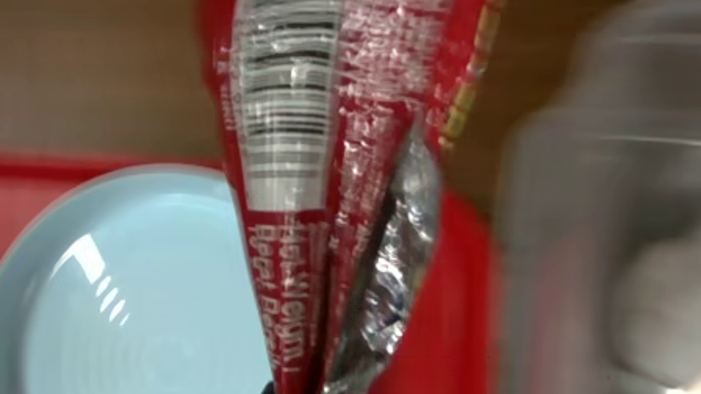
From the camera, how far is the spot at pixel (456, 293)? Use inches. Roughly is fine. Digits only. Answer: 10
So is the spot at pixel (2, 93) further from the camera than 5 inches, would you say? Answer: Yes.
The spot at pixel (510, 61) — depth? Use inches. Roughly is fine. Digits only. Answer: 10
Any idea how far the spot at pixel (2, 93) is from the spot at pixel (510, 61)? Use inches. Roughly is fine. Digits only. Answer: 11
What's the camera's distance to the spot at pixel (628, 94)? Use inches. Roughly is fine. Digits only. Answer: 10
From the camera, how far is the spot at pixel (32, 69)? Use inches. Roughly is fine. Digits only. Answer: 10
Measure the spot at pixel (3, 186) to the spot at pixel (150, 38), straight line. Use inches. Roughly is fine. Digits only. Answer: 4
